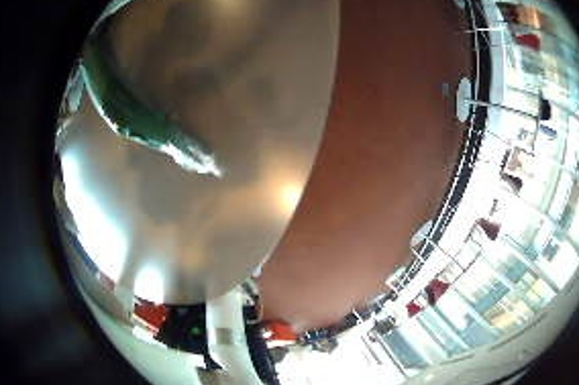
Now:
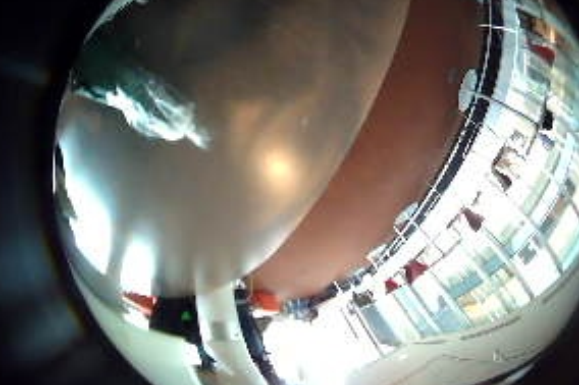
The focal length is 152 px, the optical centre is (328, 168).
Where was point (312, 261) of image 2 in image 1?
[328, 290]
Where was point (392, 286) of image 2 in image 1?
[415, 309]
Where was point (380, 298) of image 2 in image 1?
[403, 323]
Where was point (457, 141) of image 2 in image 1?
[463, 153]
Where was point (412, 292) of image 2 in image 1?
[437, 312]
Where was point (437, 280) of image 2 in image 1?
[462, 296]
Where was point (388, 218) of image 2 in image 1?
[404, 241]
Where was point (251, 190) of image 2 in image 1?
[249, 204]
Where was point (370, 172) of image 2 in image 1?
[377, 194]
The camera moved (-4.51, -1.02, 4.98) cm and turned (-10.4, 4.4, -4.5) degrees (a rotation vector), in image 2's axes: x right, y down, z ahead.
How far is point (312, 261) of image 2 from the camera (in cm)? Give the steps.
In image 1: (328, 290)
Lens distortion: too large to triangulate
Depth ≈ 202.2 cm
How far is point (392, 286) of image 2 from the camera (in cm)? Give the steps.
In image 1: (415, 309)
Lens distortion: too large to triangulate
Depth ≈ 287.5 cm
